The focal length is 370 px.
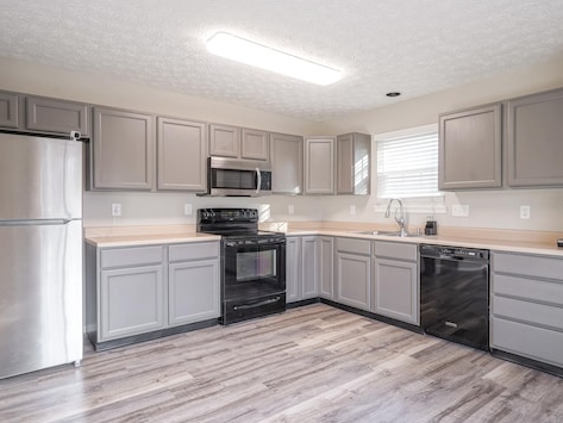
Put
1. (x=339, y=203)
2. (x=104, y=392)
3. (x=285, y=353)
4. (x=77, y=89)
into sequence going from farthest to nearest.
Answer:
(x=339, y=203) → (x=77, y=89) → (x=285, y=353) → (x=104, y=392)

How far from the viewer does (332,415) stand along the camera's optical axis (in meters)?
2.17

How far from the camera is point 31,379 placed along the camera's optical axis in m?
2.74

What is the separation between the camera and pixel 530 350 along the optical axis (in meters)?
2.69

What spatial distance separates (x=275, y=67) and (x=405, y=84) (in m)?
1.39

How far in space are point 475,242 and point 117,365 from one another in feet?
10.4

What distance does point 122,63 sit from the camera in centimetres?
342

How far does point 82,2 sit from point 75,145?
3.25ft

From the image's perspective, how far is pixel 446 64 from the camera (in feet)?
10.7

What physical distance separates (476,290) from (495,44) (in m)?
1.96

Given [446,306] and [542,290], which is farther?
[446,306]

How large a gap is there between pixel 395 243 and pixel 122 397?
266cm

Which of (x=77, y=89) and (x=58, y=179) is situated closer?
(x=58, y=179)

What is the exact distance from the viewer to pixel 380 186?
15.3ft

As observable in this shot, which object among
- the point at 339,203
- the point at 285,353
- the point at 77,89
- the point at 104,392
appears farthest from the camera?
the point at 339,203

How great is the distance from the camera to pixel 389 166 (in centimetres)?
457

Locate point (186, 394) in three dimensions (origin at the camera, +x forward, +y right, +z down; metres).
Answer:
(2.46, -0.62, 1.20)

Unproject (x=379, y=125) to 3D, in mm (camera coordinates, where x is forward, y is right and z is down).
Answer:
(4696, 1240, -1078)

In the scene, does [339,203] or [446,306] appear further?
[339,203]

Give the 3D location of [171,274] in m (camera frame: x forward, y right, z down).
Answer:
(3.54, -1.01, 0.59)

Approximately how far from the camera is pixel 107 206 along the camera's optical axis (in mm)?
3814

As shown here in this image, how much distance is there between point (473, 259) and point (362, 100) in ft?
7.40

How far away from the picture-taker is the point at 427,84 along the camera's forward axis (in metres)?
3.76
